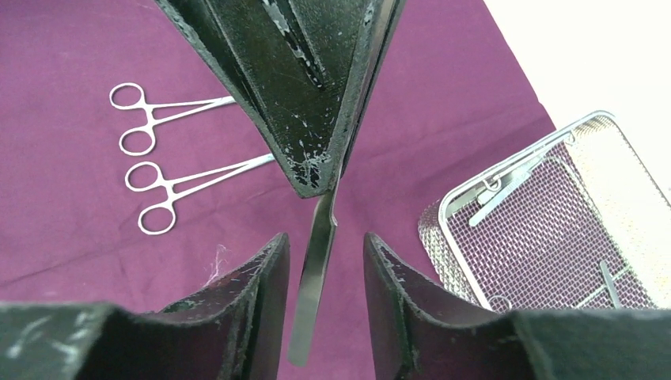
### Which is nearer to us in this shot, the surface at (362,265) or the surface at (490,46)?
surface at (362,265)

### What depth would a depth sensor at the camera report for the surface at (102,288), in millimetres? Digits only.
284

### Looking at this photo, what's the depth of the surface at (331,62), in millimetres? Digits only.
83

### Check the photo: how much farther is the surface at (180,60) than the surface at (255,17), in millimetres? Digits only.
264

